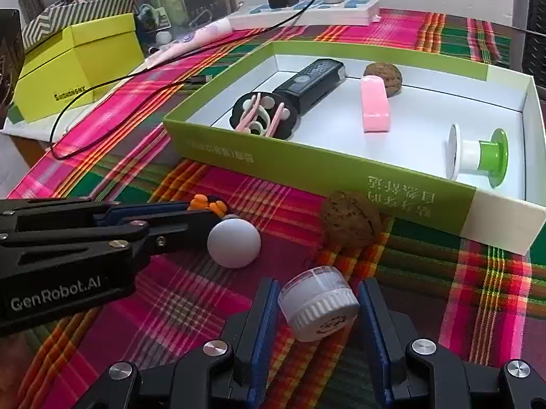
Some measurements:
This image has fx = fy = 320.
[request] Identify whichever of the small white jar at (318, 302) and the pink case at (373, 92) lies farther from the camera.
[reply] The pink case.
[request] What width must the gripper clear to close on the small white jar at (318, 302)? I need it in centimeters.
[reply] About 2.5 centimeters.
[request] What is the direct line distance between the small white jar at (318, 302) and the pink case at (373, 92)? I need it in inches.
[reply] About 6.1 inches.
